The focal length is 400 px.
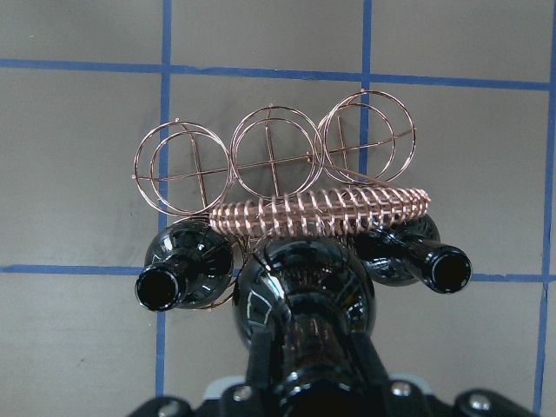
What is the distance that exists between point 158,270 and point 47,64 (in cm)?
36.8

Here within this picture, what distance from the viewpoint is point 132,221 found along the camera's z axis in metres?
0.47

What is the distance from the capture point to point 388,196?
6.52 inches

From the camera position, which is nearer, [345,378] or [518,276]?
[345,378]

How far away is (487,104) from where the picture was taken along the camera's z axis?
0.49 m

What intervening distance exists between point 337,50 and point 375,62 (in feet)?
0.16

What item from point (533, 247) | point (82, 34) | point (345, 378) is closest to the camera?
point (345, 378)

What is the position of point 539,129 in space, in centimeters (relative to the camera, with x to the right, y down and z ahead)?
(31.7, -9.5, 49.4)

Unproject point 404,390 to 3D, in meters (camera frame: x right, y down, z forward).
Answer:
(0.034, 0.051, 0.111)

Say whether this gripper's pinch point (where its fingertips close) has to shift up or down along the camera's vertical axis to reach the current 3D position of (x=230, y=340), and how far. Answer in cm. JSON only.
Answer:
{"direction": "down", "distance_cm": 10.4}

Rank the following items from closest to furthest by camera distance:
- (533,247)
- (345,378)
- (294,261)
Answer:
(345,378) < (294,261) < (533,247)

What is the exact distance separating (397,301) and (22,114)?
49.6cm

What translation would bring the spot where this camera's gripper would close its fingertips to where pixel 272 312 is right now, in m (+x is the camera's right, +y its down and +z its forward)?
(-0.016, -0.012, 0.020)

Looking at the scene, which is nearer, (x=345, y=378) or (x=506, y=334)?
(x=345, y=378)

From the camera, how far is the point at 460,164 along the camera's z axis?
491mm

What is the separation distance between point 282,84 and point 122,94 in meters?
0.19

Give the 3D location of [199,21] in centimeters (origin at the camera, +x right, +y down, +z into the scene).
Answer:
(-9.8, -21.5, 46.7)

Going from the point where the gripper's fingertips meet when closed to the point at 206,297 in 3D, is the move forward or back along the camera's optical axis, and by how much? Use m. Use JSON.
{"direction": "forward", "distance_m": 0.157}

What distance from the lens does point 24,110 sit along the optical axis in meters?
0.46

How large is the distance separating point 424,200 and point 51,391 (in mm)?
509

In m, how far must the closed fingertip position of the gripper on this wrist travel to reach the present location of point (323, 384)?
0.05

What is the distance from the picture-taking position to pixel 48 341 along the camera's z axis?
475mm

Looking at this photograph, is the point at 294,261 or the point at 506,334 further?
the point at 506,334

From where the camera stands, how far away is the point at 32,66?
46.0 centimetres

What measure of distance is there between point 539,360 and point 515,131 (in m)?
0.29

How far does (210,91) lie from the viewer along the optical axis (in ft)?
1.55

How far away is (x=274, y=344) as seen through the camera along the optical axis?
14.7cm
